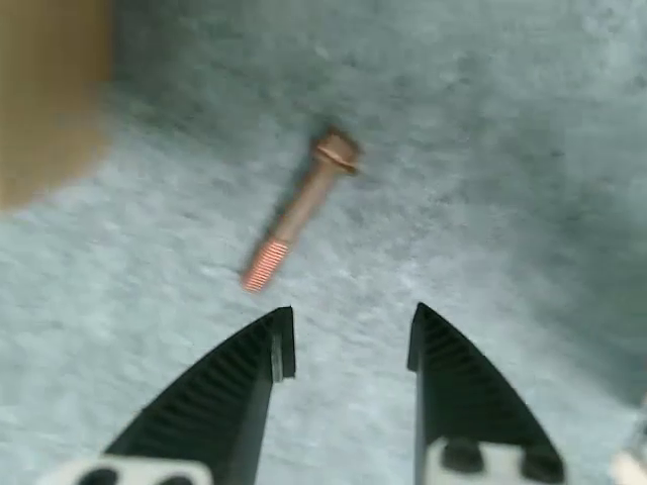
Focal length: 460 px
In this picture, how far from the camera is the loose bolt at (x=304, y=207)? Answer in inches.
about 7.2 inches
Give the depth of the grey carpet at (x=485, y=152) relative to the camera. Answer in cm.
about 17.3 centimeters
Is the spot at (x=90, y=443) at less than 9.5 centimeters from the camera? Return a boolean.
false
